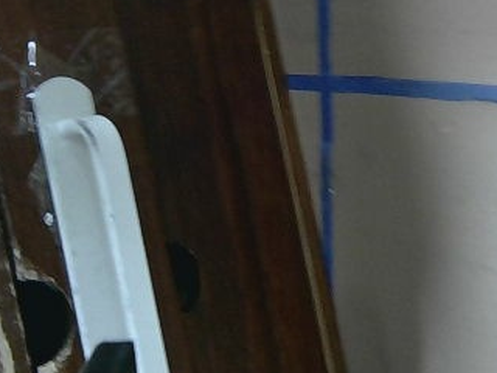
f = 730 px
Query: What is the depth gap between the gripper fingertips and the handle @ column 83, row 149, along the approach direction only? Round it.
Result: 18 centimetres.
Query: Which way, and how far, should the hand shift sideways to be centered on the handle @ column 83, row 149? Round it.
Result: Left: 12 centimetres.
